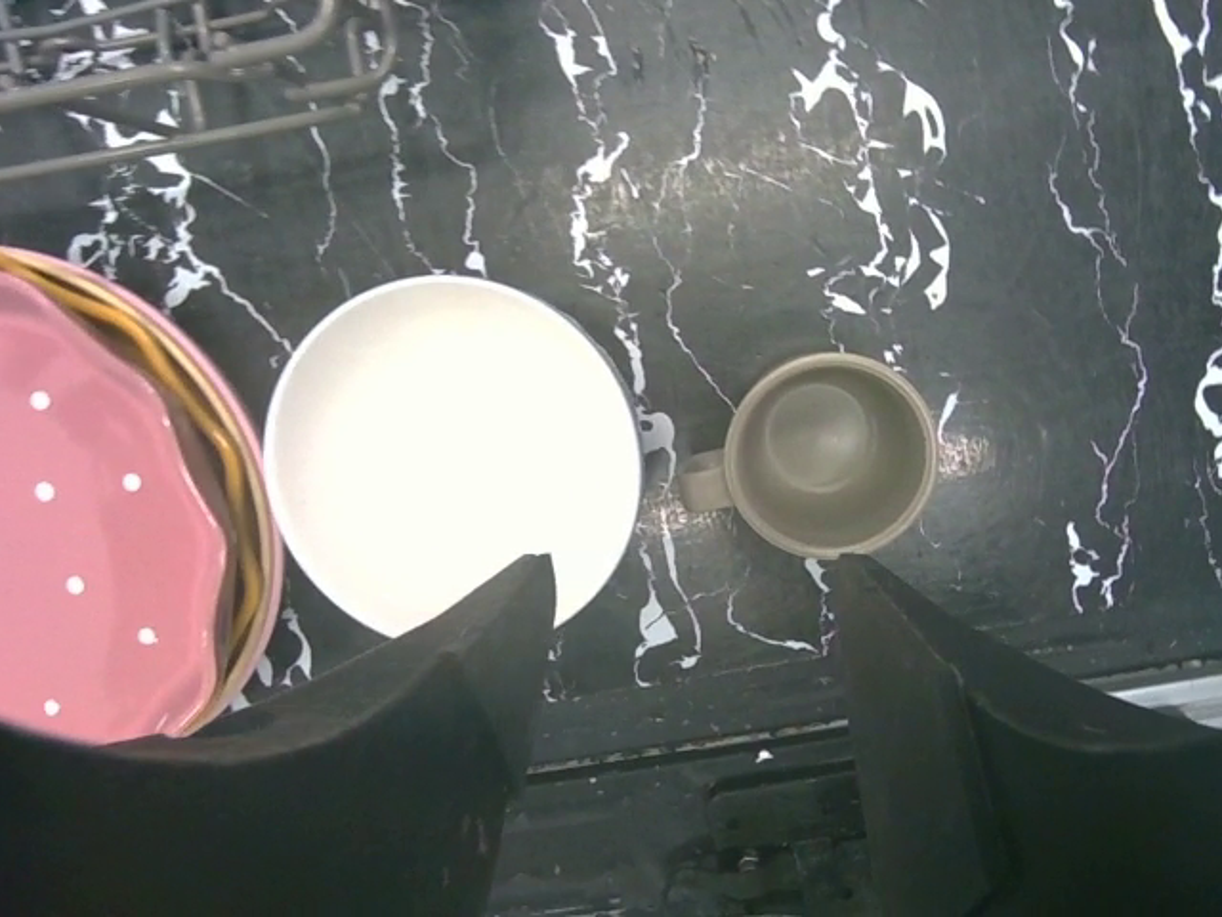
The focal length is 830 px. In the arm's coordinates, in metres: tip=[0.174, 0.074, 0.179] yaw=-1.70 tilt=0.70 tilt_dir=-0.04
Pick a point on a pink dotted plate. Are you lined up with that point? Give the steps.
Pink dotted plate: pixel (27, 516)
Going straight down, the gripper lands at: (720, 460)
Error right in the image ~ -0.233 m
Error up in the image ~ -0.019 m
Image right, in the arm's axes = (cos(yaw), sin(yaw)) = (cos(-1.70), sin(-1.70)) = (-0.129, -0.992)
Image up, in the arm's axes = (-sin(yaw), cos(yaw)) = (0.992, -0.129)
Move = error right * image right + error up * image up = -0.233 * (-0.129, -0.992) + (-0.019) * (0.992, -0.129) = (0.011, 0.234) m
Target = tip + move = (0.174, 0.074) + (0.011, 0.234) = (0.185, 0.308) m
Length of the move = sqrt(0.011**2 + 0.234**2) = 0.234 m
Lined up (within 0.02 m)? 0.234 >= 0.02, so no
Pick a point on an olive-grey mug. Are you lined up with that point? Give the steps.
Olive-grey mug: pixel (829, 453)
Going straight down, the gripper lands at: (720, 460)
Error right in the image ~ 0.039 m
Error up in the image ~ -0.004 m
Image right, in the arm's axes = (cos(yaw), sin(yaw)) = (cos(-1.70), sin(-1.70)) = (-0.129, -0.992)
Image up, in the arm's axes = (-sin(yaw), cos(yaw)) = (0.992, -0.129)
Move = error right * image right + error up * image up = 0.039 * (-0.129, -0.992) + (-0.004) * (0.992, -0.129) = (-0.009, -0.038) m
Target = tip + move = (0.174, 0.074) + (-0.009, -0.038) = (0.165, 0.036) m
Length of the move = sqrt((-0.009)**2 + (-0.038)**2) = 0.039 m
Lined up (within 0.02 m)? 0.039 >= 0.02, so no
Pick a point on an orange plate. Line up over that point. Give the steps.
Orange plate: pixel (218, 440)
Going straight down, the gripper lands at: (720, 460)
Error right in the image ~ -0.169 m
Error up in the image ~ 0.006 m
Image right, in the arm's axes = (cos(yaw), sin(yaw)) = (cos(-1.70), sin(-1.70)) = (-0.129, -0.992)
Image up, in the arm's axes = (-sin(yaw), cos(yaw)) = (0.992, -0.129)
Move = error right * image right + error up * image up = -0.169 * (-0.129, -0.992) + 0.006 * (0.992, -0.129) = (0.028, 0.167) m
Target = tip + move = (0.174, 0.074) + (0.028, 0.167) = (0.202, 0.241) m
Length of the move = sqrt(0.028**2 + 0.167**2) = 0.169 m
Already lined up (within 0.02 m)? 0.169 >= 0.02, so no
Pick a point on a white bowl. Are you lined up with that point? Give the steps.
White bowl: pixel (451, 449)
Going straight down, the gripper lands at: (720, 460)
Error right in the image ~ -0.082 m
Error up in the image ~ 0.007 m
Image right, in the arm's axes = (cos(yaw), sin(yaw)) = (cos(-1.70), sin(-1.70)) = (-0.129, -0.992)
Image up, in the arm's axes = (-sin(yaw), cos(yaw)) = (0.992, -0.129)
Move = error right * image right + error up * image up = -0.082 * (-0.129, -0.992) + 0.007 * (0.992, -0.129) = (0.018, 0.080) m
Target = tip + move = (0.174, 0.074) + (0.018, 0.080) = (0.192, 0.154) m
Length of the move = sqrt(0.018**2 + 0.080**2) = 0.082 m
Lined up (within 0.02 m)? 0.082 >= 0.02, so no
